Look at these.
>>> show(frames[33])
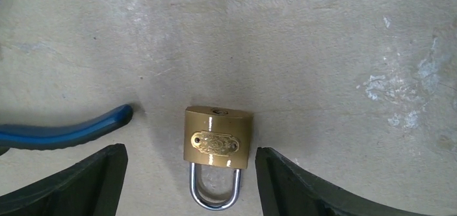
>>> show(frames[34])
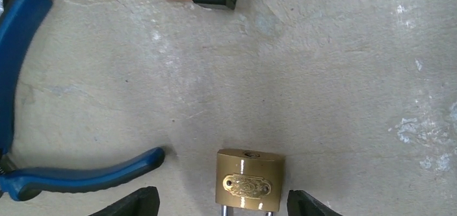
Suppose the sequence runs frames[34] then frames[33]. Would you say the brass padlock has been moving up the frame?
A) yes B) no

A) yes

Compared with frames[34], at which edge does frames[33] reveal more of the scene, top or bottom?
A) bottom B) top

A) bottom

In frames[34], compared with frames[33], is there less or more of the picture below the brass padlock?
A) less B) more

A) less

